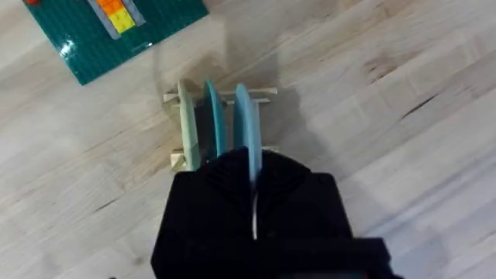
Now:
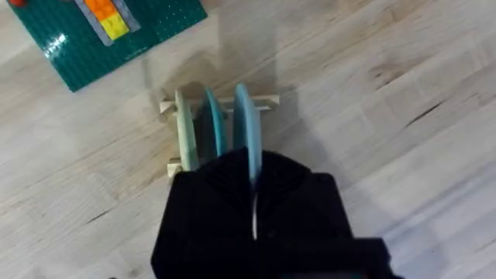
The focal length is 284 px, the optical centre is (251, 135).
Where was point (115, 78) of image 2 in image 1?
[121, 72]
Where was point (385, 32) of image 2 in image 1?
[379, 27]
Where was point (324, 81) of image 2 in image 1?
[320, 75]
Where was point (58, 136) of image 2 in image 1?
[68, 127]
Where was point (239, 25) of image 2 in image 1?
[238, 22]
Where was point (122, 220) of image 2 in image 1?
[128, 209]
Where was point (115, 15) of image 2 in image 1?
[122, 9]
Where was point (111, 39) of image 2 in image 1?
[119, 32]
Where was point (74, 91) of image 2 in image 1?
[83, 84]
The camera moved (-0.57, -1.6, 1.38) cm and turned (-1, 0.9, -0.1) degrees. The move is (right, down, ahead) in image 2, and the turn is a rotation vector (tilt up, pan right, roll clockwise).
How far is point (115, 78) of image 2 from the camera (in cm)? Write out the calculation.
Same point in image 1: (121, 72)
Lens distortion: small
Corrected for the turn = (121, 72) rotated by (1, -0.9, 0.1) degrees = (115, 66)
Disparity in y = 66 - 78 = -12 px
Pixels from centre = 66 - 135 = -69 px
Depth = (focal length × move down - pixels from centre × move ahead) / disparity = (284 × (-1.6) - (-69) × 1.38) / (-12) = (-454.4 - (-95.22)) / (-12) = -359.18 / (-12) = 29.9 cm
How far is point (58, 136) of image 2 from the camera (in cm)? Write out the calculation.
Same point in image 1: (68, 127)
Lens distortion: small
Corrected for the turn = (68, 127) rotated by (1, -0.9, 0.1) degrees = (62, 122)
Disparity in y = 122 - 136 = -14 px
Pixels from centre = 122 - 135 = -13 px
Depth = (focal length × move down - pixels from centre × move ahead) / disparity = (284 × (-1.6) - (-13) × 1.38) / (-14) = (-454.4 - (-17.94)) / (-14) = -436.46 / (-14) = 31.2 cm
